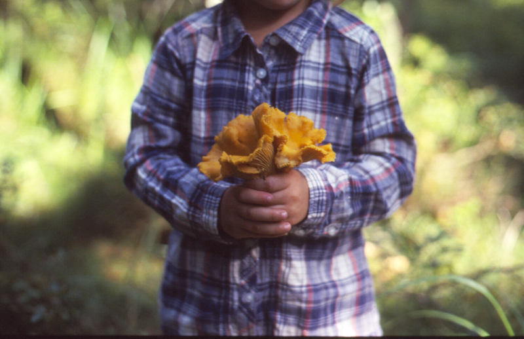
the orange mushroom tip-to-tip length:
12.5 centimeters
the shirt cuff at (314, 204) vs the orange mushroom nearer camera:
the orange mushroom
